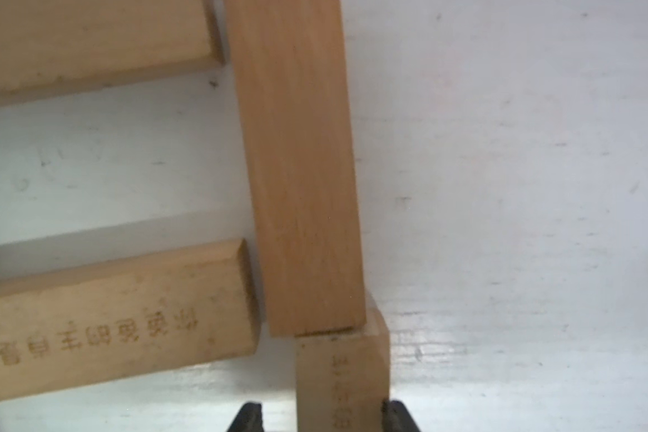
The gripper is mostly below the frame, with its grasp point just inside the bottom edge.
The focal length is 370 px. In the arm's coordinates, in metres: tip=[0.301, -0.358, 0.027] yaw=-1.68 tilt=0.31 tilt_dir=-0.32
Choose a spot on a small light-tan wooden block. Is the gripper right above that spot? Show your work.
Small light-tan wooden block: pixel (88, 14)
Spot straight below the gripper: (327, 421)
Error right in the image ≈ -0.049 m
Error up in the image ≈ 0.090 m
Image right, in the arm's axes = (cos(yaw), sin(yaw)) = (cos(-1.68), sin(-1.68)) = (-0.109, -0.994)
Image up, in the arm's axes = (-sin(yaw), cos(yaw)) = (0.994, -0.109)
Move = error right × image right + error up × image up = -0.049 × (-0.109, -0.994) + 0.090 × (0.994, -0.109) = (0.095, 0.039) m
New position = tip + move = (0.301, -0.358) + (0.095, 0.039) = (0.396, -0.319) m
Distance to move = √(0.095² + 0.039²) = 0.103 m
Lined up (within 0.02 m)? 0.103 ≥ 0.02, so no
